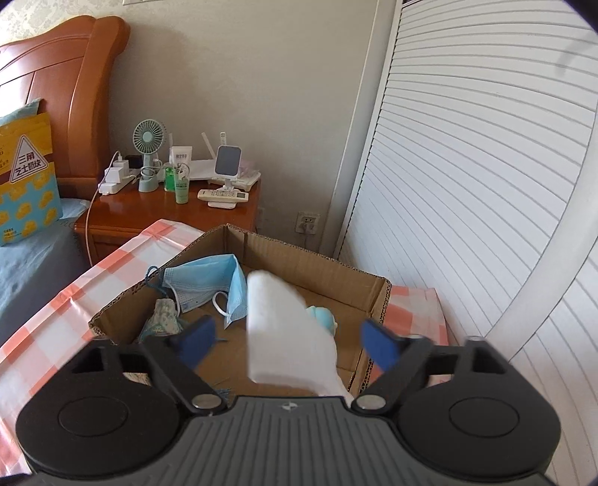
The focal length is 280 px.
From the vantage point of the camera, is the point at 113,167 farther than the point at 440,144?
Yes

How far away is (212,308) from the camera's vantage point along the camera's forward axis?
13.41 inches

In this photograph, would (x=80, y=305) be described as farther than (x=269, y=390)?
Yes

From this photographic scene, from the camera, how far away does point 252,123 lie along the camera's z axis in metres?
0.854

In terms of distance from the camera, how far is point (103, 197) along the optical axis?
0.681 m

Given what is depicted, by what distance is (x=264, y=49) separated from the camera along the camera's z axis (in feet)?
2.312

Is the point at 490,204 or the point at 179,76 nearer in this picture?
the point at 490,204

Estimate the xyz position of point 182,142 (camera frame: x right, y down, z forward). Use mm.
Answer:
(-373, -400, 869)

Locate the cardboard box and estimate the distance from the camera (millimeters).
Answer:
(336, 277), 379 millimeters

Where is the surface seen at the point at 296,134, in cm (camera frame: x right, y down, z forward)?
(2.3, -41.4, 88.5)

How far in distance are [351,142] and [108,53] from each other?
0.863 meters

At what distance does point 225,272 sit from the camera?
35.1 centimetres

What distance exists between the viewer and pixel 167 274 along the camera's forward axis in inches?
12.00

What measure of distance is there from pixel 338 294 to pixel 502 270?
24.6 centimetres

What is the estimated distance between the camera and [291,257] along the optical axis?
0.393 m

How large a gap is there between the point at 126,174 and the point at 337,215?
763 mm

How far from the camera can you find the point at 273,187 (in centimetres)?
100.0

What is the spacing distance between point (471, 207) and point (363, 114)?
59.6 centimetres
